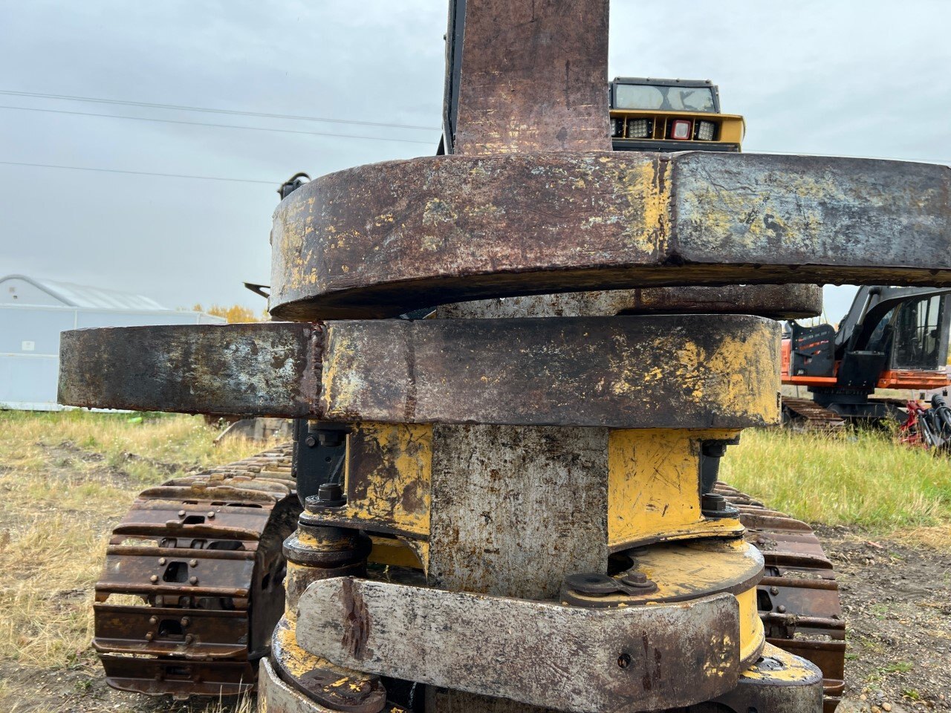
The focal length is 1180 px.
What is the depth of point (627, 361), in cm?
161.4
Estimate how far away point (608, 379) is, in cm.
161.1
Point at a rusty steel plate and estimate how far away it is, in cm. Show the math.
Position in the image: (441, 372)
Edges: (65, 366), (778, 372)
Apparent size = √((778 − 65)² + (372 − 366)²) = 713 px
Physical size ≈ 100.0 cm
Depth = focal length × physical size / apparent size = 1180 × 100.0 / 713 = 165.5 cm
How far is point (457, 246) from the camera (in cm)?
153.7
